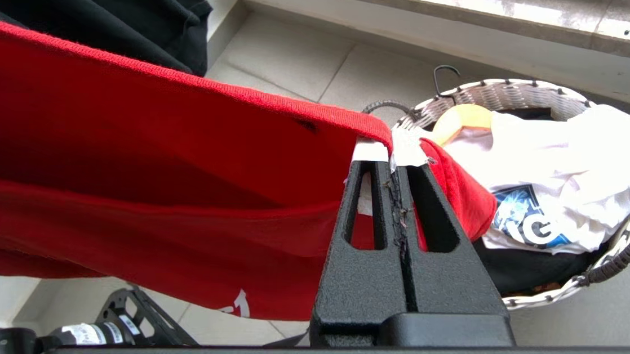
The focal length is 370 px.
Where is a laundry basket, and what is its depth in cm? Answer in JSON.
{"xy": [497, 94], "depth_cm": 60.8}
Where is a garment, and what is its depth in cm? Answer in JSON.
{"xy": [560, 169], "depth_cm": 49.7}
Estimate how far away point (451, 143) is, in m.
0.607
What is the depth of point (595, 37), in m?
0.628
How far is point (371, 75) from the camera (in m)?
1.145
